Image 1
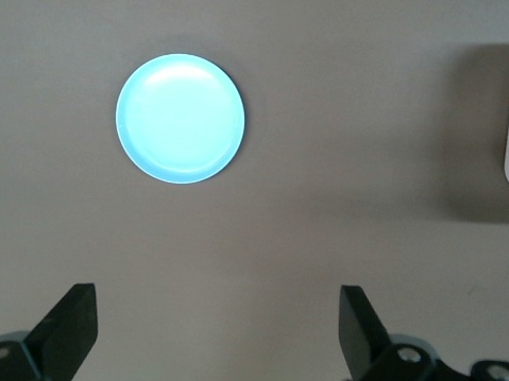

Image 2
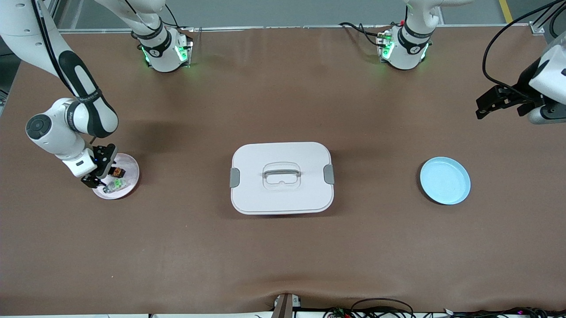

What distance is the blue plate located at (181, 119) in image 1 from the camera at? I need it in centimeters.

I'd estimate 60.2 cm.

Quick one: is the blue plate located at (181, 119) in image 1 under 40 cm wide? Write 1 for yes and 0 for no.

1

